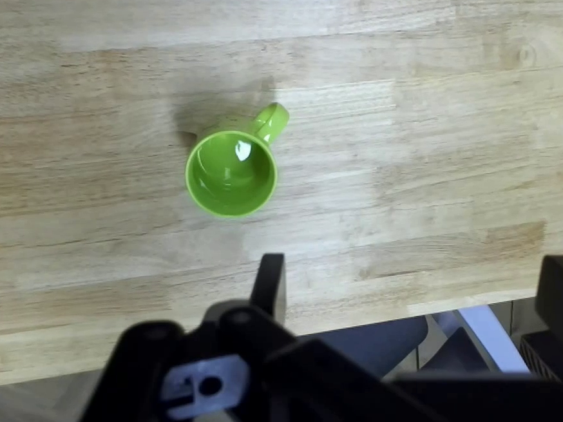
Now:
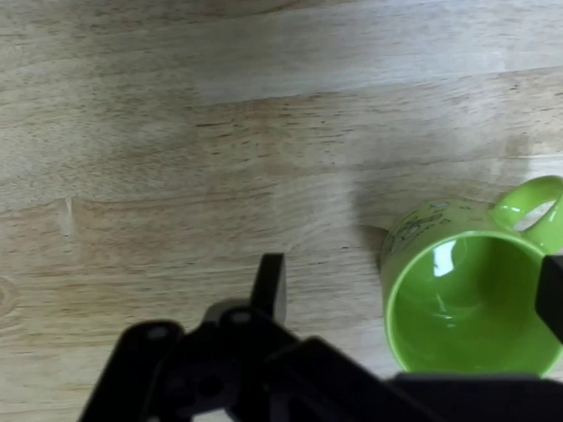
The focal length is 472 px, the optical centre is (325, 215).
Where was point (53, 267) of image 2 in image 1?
out of view
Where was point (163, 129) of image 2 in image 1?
[37, 67]
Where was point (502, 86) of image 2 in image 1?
[257, 48]
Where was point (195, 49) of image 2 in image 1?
[55, 14]
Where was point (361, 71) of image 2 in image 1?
[171, 34]
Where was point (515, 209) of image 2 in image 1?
[259, 120]
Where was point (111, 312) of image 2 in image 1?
[9, 193]
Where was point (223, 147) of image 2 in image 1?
[82, 81]
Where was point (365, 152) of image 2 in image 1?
[178, 85]
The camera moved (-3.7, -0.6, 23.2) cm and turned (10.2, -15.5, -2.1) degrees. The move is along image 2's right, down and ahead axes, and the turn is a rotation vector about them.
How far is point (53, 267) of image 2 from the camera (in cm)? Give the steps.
Same point in image 1: out of view, so can't triangulate
Depth by eye ≈ 33.7 cm
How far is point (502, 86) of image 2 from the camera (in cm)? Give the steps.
Same point in image 1: (257, 48)
Lens distortion: small
Corrected for the turn = (257, 48) rotated by (-10.2, 15.5, 2.1) degrees = (390, 138)
Shift in x = 390 - 502 = -112 px
Pixels from centre = 390 - 325 = 65 px
Depth = (focal length × move right - pixels from centre × move ahead) / shift = (472 × (-3.7) - 65 × 23.2) / (-112) = (-1746.4 - 1508) / (-112) = -3254.4 / (-112) = 29.1 cm
